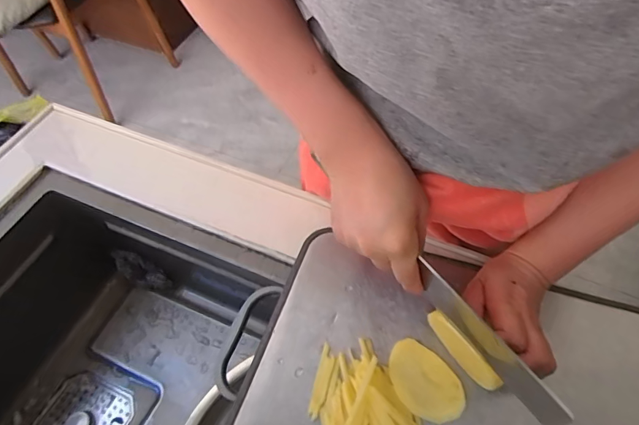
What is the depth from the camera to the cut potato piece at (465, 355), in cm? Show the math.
Opposite edges: (428, 313), (496, 389)
True span across the line of sight ≈ 9.6 cm
Span in the image = √((496 - 428)² + (389 - 313)²) = 102 px
Focal length ≈ 410 px
Depth = focal length · true span / span in the image = 410 · 9.6 / 102 = 38.6 cm
